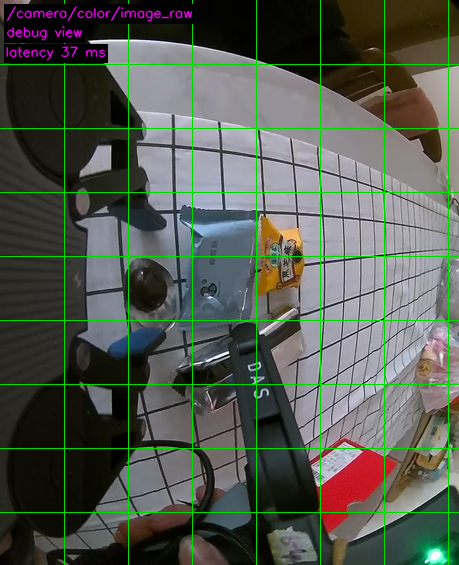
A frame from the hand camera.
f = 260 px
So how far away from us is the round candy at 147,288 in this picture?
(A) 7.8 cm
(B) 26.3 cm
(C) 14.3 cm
C
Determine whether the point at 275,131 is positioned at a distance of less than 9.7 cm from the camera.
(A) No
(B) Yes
A
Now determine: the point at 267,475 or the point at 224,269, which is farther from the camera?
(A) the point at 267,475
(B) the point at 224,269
B
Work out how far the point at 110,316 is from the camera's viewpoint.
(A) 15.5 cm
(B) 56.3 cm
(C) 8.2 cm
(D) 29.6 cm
A
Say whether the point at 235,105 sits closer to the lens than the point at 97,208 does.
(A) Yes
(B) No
B
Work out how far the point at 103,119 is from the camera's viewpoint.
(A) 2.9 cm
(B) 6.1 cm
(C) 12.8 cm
B
